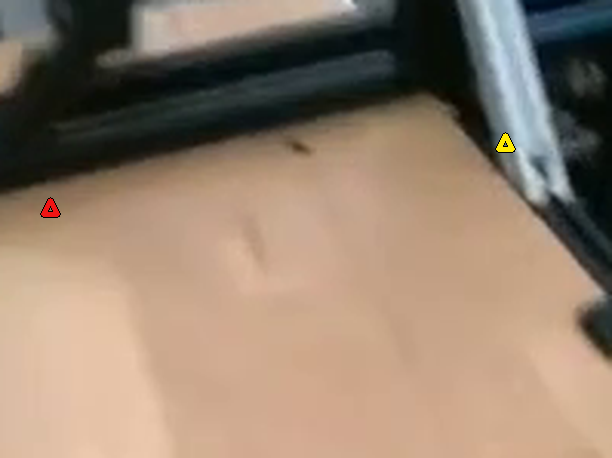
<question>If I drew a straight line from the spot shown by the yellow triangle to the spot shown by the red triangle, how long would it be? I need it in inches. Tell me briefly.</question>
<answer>Roughly 8.7 inches.</answer>
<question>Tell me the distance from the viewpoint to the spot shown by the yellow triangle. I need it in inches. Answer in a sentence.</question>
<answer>I'd estimate 18.9 inches.</answer>
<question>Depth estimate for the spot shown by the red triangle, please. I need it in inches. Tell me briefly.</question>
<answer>Roughly 19.3 inches.</answer>
